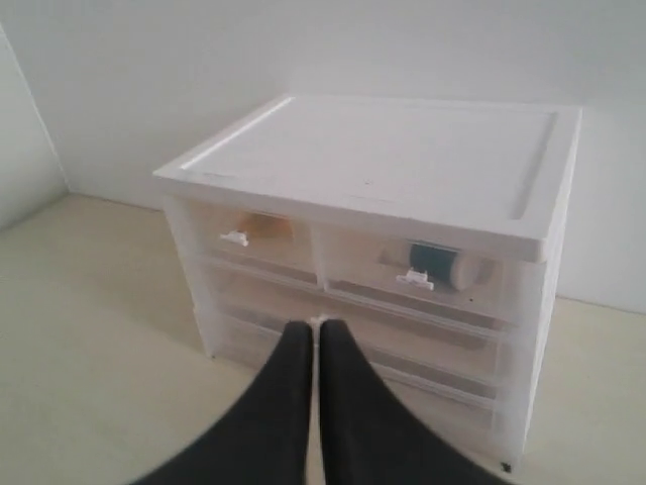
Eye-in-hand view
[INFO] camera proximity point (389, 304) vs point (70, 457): point (389, 304)
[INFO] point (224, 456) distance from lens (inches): 2.5
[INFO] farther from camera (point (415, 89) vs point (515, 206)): point (415, 89)
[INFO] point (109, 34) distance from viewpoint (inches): 29.5
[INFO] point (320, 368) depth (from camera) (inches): 3.9
